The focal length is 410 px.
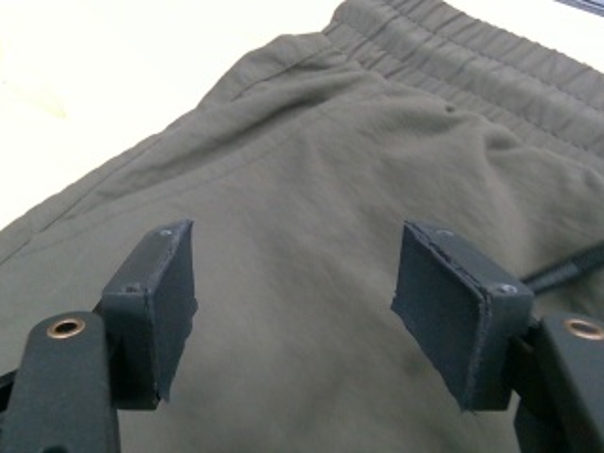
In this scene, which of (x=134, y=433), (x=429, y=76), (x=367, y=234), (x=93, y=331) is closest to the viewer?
(x=93, y=331)

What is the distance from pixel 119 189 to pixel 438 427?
13.9 cm

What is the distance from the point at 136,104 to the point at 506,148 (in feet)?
0.519

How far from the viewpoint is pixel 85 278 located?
143 mm

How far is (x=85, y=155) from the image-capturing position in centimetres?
17.2

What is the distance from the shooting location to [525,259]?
0.433ft

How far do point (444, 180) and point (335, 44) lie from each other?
0.289 ft

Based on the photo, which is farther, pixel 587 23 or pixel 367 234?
pixel 587 23

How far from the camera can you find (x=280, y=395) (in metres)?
0.120

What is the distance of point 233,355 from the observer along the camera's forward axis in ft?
0.413

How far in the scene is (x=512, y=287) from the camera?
7.2cm

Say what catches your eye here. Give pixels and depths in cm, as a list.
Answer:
- black drawstring (589, 259): 12.7 cm
- cloth (308, 161): 16.3 cm
- waistband (504, 72): 18.1 cm

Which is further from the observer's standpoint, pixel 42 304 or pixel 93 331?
pixel 42 304

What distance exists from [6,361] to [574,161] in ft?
0.691

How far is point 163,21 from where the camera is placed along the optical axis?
21.4 cm

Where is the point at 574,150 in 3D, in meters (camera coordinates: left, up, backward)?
(-0.101, 0.028, -0.162)

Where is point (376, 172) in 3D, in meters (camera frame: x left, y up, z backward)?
(-0.028, 0.020, -0.160)

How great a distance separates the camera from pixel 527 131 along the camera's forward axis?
167 millimetres
